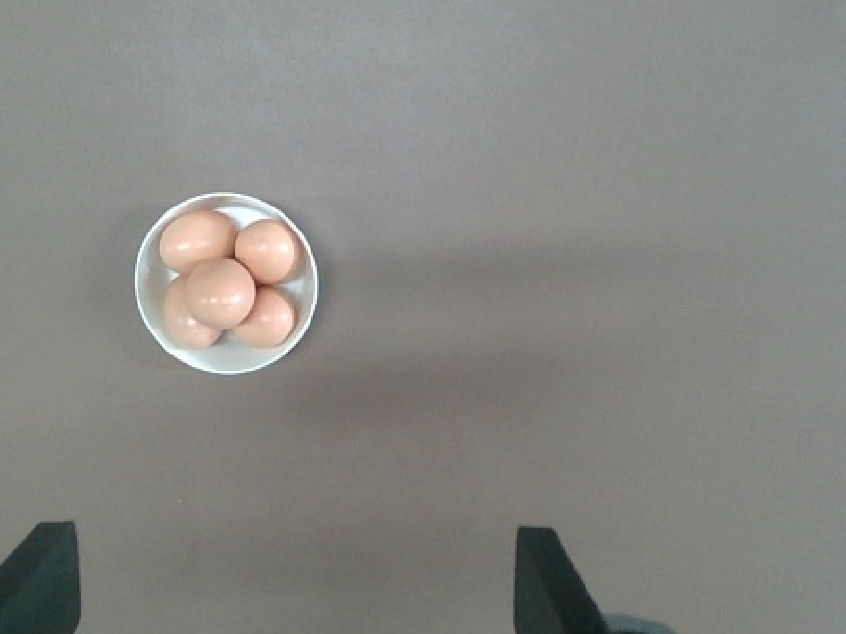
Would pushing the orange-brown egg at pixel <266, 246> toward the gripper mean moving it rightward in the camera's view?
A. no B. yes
B
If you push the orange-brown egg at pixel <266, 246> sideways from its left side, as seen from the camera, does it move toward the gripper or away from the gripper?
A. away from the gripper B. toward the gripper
B
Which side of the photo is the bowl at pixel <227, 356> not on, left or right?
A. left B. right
B
